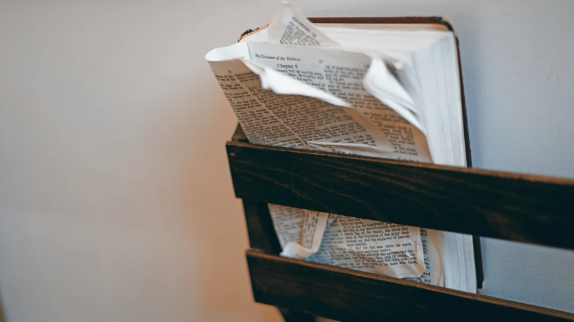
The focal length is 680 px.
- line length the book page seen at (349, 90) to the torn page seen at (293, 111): 5.1 cm
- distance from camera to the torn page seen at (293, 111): 52.1 cm
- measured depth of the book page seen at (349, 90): 49.3 cm
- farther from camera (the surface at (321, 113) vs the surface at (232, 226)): The surface at (232, 226)
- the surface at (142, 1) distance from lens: 69.8 cm
